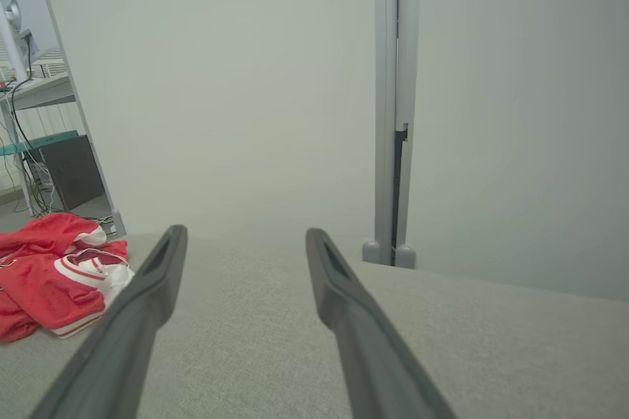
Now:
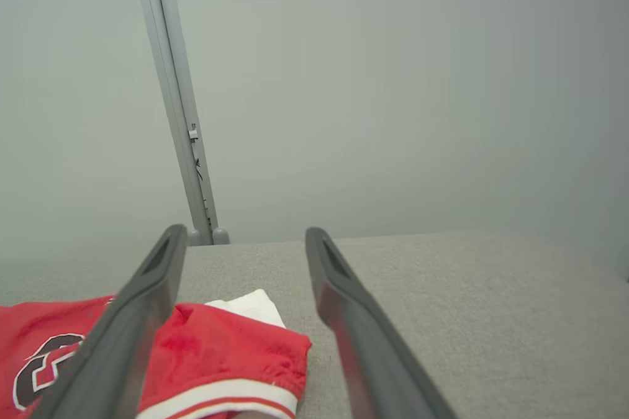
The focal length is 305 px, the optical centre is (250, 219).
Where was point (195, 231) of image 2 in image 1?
[375, 244]
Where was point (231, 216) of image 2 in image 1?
[425, 234]
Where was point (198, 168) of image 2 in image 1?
[398, 171]
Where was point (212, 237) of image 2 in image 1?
[394, 254]
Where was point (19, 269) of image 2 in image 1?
[225, 251]
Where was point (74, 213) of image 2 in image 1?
[253, 201]
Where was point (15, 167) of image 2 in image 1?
[211, 152]
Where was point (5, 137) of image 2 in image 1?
[209, 124]
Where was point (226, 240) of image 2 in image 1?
[410, 262]
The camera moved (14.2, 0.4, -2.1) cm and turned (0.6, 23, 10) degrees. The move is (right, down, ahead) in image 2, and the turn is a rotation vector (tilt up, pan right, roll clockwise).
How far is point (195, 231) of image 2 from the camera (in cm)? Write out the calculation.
Same point in image 1: (375, 244)
Lens distortion: small
Corrected for the turn = (375, 244) rotated by (-0.6, -23, -10) degrees = (249, 235)
Disparity in x = 249 - 195 = 54 px
Pixels from centre = 249 - 250 = -1 px
Depth = (focal length * move right - pixels from centre * move ahead) / disparity = (305 * 14.2 - (-1) * (-2.1)) / 54 = (4331 - 2.1) / 54 = 4328.9 / 54 = 80.2 cm
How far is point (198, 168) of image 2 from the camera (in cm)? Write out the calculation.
Same point in image 1: (398, 171)
Lens distortion: small
Corrected for the turn = (398, 171) rotated by (-0.6, -23, -10) degrees = (257, 166)
Disparity in x = 257 - 198 = 59 px
Pixels from centre = 257 - 250 = 7 px
Depth = (focal length * move right - pixels from centre * move ahead) / disparity = (305 * 14.2 - 7 * (-2.1)) / 59 = (4331 - (-14.7)) / 59 = 4345.7 / 59 = 73.7 cm
